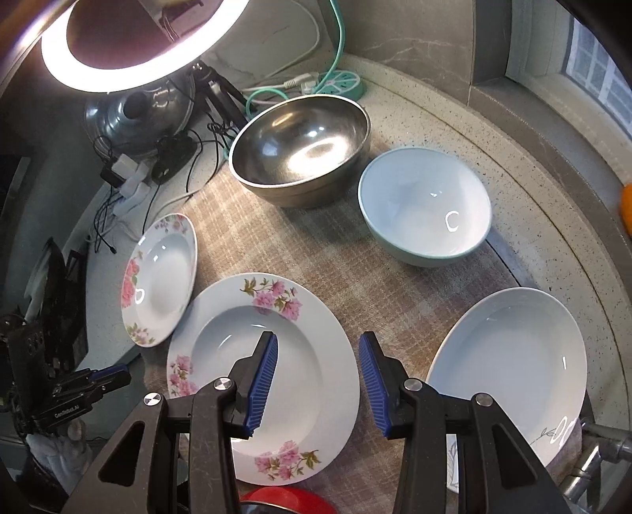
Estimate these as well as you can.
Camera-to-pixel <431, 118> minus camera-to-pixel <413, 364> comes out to 119mm.
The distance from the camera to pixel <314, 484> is 167mm.
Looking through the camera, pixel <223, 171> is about 317mm away.
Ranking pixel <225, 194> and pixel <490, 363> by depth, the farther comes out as pixel <225, 194>.
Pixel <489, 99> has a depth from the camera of 192mm.
